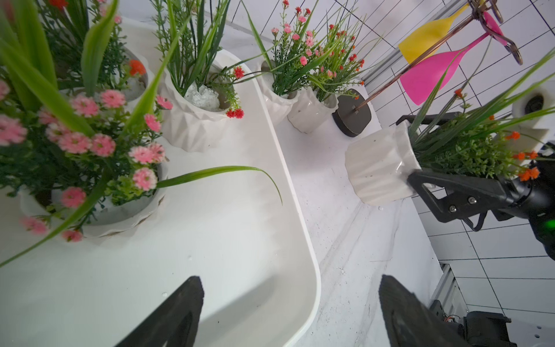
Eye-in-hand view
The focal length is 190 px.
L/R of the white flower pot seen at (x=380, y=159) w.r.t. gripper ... right
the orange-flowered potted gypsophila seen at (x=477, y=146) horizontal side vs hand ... right
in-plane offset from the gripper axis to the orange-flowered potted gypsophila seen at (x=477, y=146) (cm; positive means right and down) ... (19.0, -2.4)
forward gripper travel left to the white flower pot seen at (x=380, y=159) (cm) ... 15.2
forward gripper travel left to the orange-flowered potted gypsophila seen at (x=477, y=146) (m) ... 0.122
